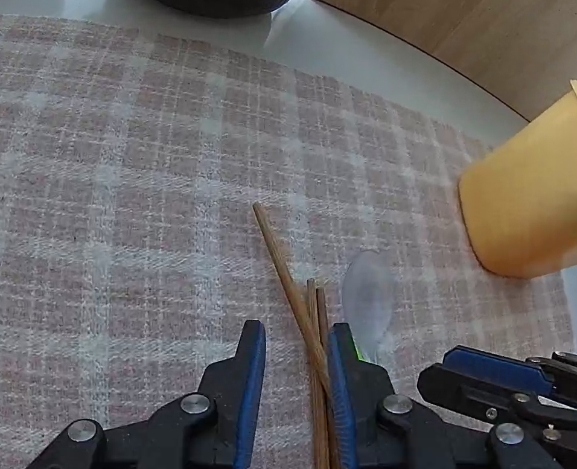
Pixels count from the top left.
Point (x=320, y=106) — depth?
24.2 cm, roughly.
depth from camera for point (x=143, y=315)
I'd estimate 14.1 cm.
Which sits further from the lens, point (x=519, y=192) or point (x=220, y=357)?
I'd go with point (x=519, y=192).
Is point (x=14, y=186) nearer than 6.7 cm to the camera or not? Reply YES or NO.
NO.
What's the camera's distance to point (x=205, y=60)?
The camera is 21.1 cm from point (x=205, y=60).
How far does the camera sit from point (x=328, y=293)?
Its depth is about 18.8 cm.
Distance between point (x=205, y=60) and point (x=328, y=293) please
It's about 15.9 cm.
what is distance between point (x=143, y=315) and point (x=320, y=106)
Approximately 17.6 cm.
